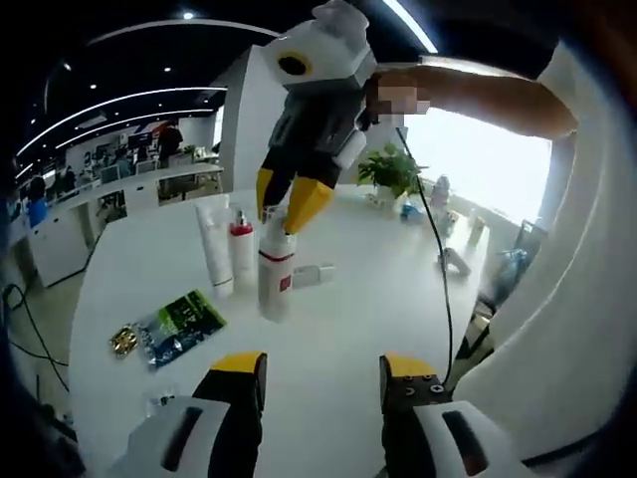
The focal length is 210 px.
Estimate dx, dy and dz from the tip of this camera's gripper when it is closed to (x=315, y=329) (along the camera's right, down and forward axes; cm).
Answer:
(-1.4, 6.4, 21.1)

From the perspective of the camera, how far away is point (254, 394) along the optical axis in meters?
0.069

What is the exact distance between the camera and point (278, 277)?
0.192m

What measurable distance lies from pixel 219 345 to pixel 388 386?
28.3 centimetres

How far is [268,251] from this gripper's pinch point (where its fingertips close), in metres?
0.093

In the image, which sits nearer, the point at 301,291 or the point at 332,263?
the point at 301,291

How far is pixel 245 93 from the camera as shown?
1898mm

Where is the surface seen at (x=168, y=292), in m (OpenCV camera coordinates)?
(-0.318, 0.066, 0.338)

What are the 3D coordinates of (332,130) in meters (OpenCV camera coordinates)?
(0.006, -0.099, 0.140)

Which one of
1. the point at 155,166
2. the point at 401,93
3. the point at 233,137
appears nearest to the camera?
the point at 401,93

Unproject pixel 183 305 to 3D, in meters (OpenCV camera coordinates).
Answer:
(-0.263, 0.084, 0.320)

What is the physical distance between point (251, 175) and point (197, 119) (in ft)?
13.896

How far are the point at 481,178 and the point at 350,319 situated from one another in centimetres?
234.6

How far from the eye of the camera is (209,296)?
0.356 m

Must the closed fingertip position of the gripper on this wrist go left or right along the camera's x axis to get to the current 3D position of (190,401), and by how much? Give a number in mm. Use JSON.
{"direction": "left", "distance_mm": 44}

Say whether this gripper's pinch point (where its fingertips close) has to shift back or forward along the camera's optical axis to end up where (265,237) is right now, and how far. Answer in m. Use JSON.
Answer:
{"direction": "forward", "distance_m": 0.055}

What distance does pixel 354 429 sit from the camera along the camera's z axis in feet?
0.635

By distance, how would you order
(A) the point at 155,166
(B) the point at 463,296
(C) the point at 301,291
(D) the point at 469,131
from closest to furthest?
1. (C) the point at 301,291
2. (B) the point at 463,296
3. (D) the point at 469,131
4. (A) the point at 155,166

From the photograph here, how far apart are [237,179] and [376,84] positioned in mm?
2807

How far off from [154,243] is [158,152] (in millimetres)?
3942

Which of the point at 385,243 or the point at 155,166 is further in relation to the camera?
the point at 155,166

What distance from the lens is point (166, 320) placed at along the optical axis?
280 millimetres

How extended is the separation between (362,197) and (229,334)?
1.136m

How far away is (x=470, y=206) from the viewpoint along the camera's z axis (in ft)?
6.079

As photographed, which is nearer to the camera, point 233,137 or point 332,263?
point 332,263

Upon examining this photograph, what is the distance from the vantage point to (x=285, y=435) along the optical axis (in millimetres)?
178

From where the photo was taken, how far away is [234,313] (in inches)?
13.18
